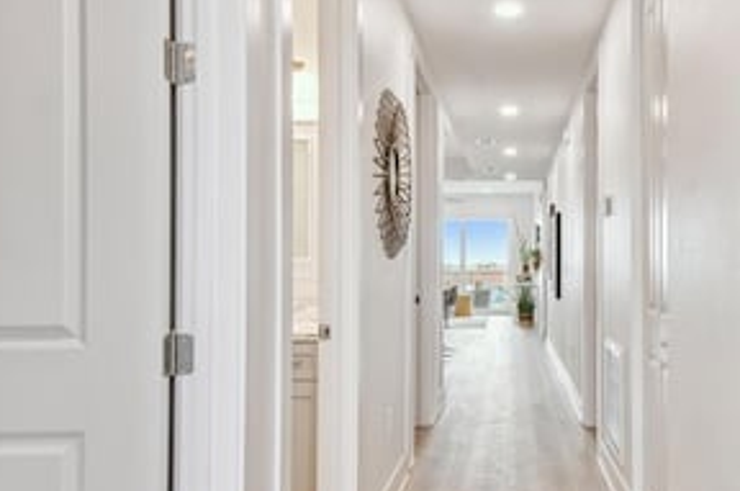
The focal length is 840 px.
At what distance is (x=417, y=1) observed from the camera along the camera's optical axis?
434cm

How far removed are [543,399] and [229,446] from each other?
219 inches

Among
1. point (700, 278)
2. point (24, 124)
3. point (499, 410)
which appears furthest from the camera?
point (499, 410)

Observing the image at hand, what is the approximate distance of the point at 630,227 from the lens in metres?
3.77

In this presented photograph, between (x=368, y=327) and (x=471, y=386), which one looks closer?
(x=368, y=327)

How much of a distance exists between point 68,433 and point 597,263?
429 cm

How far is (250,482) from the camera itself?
6.05ft

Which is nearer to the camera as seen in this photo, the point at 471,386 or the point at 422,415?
the point at 422,415

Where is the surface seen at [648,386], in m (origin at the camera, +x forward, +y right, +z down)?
(3.48, 1.20, 0.61)

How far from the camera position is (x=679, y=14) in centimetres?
246

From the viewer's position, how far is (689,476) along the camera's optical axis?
2.31 metres

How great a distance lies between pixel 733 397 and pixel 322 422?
1.63m

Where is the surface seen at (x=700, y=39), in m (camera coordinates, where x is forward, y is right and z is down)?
(2.19, 0.90, -0.56)

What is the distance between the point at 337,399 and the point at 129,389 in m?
1.45

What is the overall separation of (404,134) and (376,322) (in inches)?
48.7

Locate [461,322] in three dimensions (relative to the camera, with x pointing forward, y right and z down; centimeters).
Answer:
(1524, 171, 141)

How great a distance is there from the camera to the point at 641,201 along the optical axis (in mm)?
3575

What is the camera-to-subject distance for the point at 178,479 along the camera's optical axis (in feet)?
5.69

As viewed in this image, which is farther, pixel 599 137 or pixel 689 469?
pixel 599 137

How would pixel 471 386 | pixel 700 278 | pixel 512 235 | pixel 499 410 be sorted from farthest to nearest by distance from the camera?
1. pixel 512 235
2. pixel 471 386
3. pixel 499 410
4. pixel 700 278

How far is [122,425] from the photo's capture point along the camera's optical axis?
66.6 inches

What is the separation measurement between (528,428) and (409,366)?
158 cm

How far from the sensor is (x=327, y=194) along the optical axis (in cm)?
310
